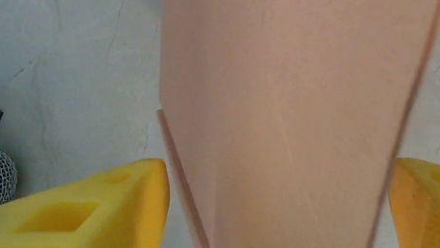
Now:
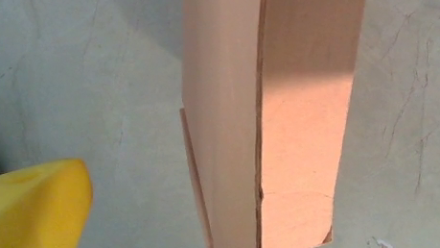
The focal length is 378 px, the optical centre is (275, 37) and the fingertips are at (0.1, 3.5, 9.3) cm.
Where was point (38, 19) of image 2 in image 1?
[60, 12]
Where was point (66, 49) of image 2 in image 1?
[89, 45]
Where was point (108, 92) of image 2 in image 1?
[134, 93]
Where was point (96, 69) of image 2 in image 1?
[121, 67]
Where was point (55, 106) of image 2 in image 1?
[76, 105]
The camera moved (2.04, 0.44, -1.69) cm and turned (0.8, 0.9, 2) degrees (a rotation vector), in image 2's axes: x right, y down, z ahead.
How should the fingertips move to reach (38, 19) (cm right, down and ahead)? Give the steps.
Same point in image 1: (60, 12)
Lens distortion: small
With the camera's turn undone = (60, 12) rotated by (-0.8, -0.9, -2) degrees = (52, 25)
Parallax in x = 52 - 38 = 14 px
Pixels from centre = 52 - 275 = -223 px
Depth = (focal length × move right - pixels from centre × move ahead) / parallax = (378 × 2.04 - (-223) × (-1.69)) / 14 = (771.12 - 376.87) / 14 = 394.25 / 14 = 28.2 cm
Right of the camera ≈ -17.9 cm
Down from the camera ≈ -1.4 cm
Offset = (right, down, depth) - fingertips = (-17.9, -1.4, 28.2) - (0.1, 3.5, 9.3) = (-18.0, -4.9, 18.9) cm
If I closed now, would that point be between the fingertips? no
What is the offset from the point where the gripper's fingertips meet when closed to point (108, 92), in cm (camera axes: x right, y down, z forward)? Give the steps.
Same point in image 1: (134, 93)
Lens distortion: small
With the camera's turn undone = (134, 93) rotated by (-0.8, -0.9, -2) degrees = (129, 104)
Parallax in x = 129 - 108 = 21 px
Pixels from centre = 129 - 275 = -146 px
Depth = (focal length × move right - pixels from centre × move ahead) / parallax = (378 × 2.04 - (-146) × (-1.69)) / 21 = (771.12 - 246.74) / 21 = 524.38 / 21 = 25.0 cm
Right of the camera = (x - centre x) × depth / focal length = (108 - 275) × 25.0 / 378 = -11.0 cm
Down from the camera = (y - centre y) × depth / focal length = (92 - 37) × 25.0 / 378 = 3.6 cm
Offset = (right, down, depth) - fingertips = (-11.0, 3.6, 25.0) - (0.1, 3.5, 9.3) = (-11.1, 0.1, 15.7) cm
If I closed now, would that point be between the fingertips? no
